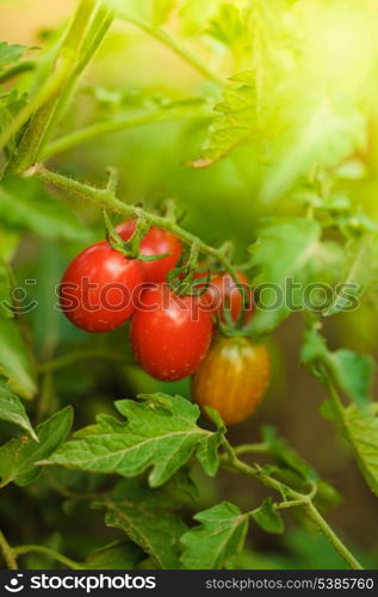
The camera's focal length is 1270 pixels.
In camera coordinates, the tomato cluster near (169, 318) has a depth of 20.3 in.
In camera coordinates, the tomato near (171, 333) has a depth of 20.3 in.
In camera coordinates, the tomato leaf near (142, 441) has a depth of 18.9 in.
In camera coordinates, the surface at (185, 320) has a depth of 20.4 in.
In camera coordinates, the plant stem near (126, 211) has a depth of 19.3 in.
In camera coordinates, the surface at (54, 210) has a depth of 17.3 in.
